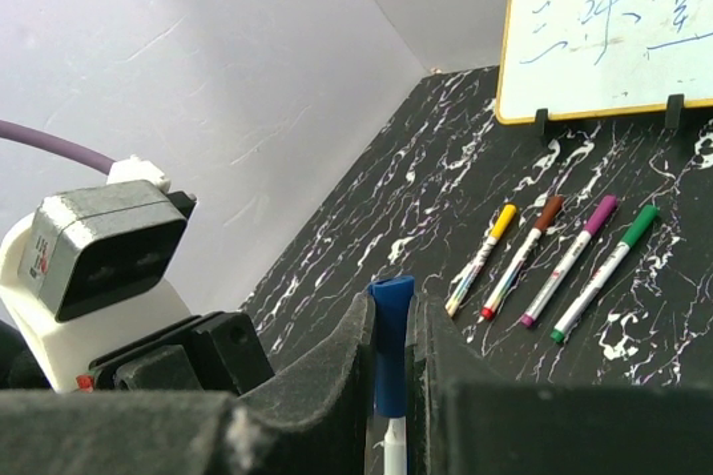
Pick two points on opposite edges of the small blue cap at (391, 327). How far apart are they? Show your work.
Actual size ≈ 4.2 cm
Edge pixels: (391, 278), (391, 417)
Apparent size = 417 - 278 = 139 px
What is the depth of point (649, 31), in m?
0.50
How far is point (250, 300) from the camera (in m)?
0.78
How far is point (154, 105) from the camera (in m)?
0.71
